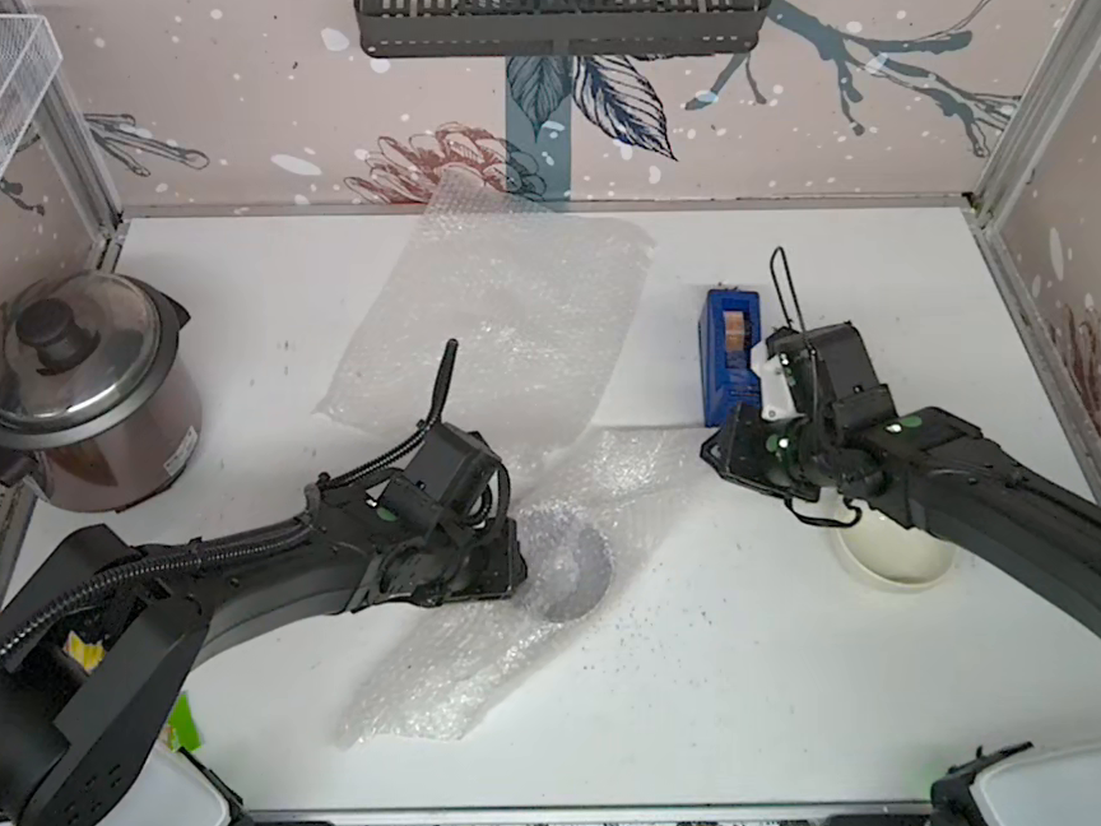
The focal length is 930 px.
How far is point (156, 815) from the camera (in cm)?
57.1
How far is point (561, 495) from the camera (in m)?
0.88
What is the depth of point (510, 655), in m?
0.80
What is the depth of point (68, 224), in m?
1.23
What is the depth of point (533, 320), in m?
1.12
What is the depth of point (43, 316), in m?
0.85
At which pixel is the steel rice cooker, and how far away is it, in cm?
(77, 388), 85.6 cm
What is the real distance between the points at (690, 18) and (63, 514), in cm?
81.6
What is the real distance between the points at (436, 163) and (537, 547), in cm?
55.6
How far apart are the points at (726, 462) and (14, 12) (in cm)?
89.0
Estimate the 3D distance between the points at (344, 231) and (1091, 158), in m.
0.92
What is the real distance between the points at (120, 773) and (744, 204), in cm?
104.5
